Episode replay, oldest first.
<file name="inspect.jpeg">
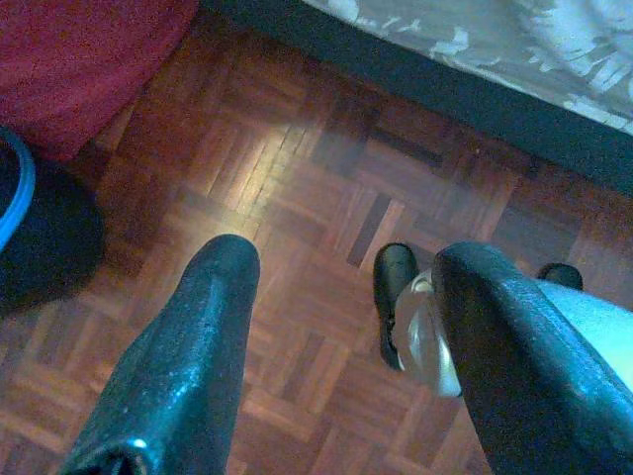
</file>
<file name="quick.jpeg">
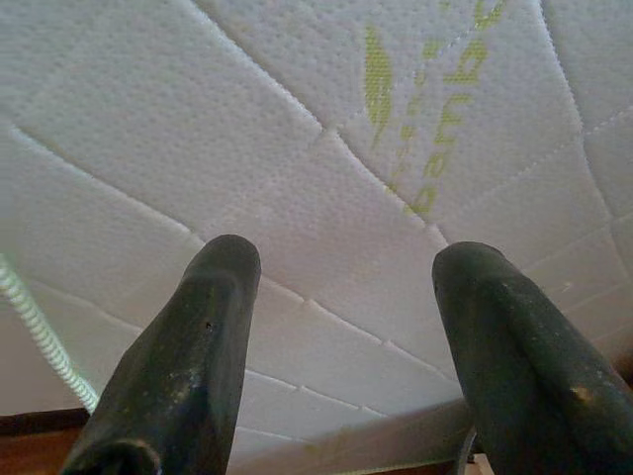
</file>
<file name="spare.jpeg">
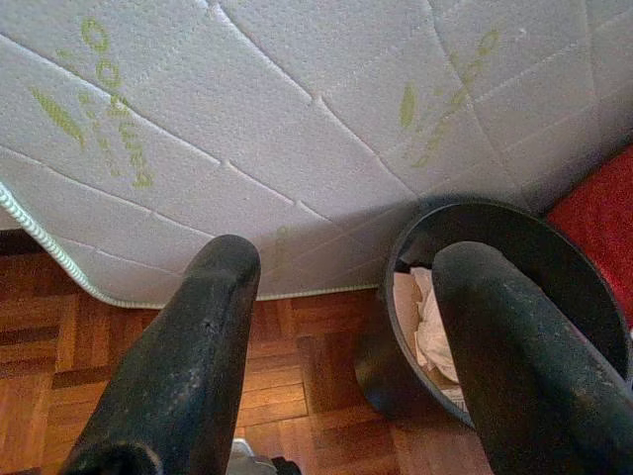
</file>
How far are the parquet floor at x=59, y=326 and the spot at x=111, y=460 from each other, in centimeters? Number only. 71.4
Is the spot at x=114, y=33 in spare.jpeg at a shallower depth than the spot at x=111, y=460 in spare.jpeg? no
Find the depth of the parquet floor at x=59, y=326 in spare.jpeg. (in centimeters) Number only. 64.6
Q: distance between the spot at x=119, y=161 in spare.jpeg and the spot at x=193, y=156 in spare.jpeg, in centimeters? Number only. 6.4
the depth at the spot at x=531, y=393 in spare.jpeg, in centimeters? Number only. 6.2
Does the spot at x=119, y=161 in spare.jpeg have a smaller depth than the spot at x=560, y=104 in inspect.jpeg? yes
